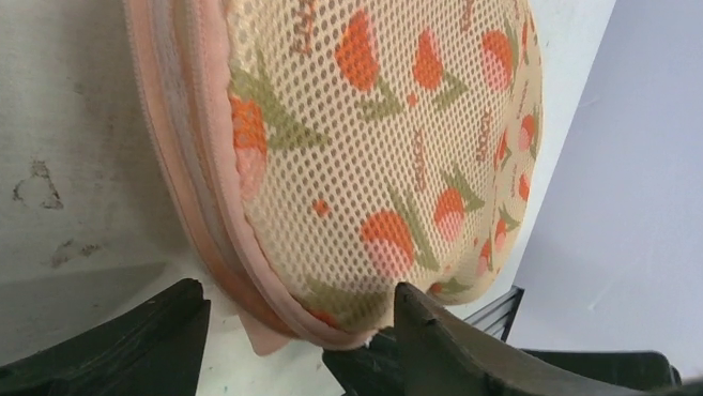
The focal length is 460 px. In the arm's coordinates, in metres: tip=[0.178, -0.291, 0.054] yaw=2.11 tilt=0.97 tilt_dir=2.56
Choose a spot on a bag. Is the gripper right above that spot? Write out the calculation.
Bag: pixel (342, 89)
Going straight down, the gripper lands at: (208, 246)
Offset right in the picture ≈ 0.014 m
Offset up in the picture ≈ 0.062 m
Picture right, in the arm's axes = (cos(yaw), sin(yaw)) = (cos(2.11), sin(2.11)) = (-0.513, 0.858)
Picture up, in the arm's axes = (-sin(yaw), cos(yaw)) = (-0.858, -0.513)
Move = offset right × picture right + offset up × picture up = 0.014 × (-0.513, 0.858) + 0.062 × (-0.858, -0.513) = (-0.060, -0.020) m
New position = tip + move = (0.178, -0.291) + (-0.060, -0.020) = (0.118, -0.311) m
Length of the move = √((-0.060)² + (-0.020)²) = 0.063 m
Lined up (within 0.02 m)? 0.063 ≥ 0.02, so no
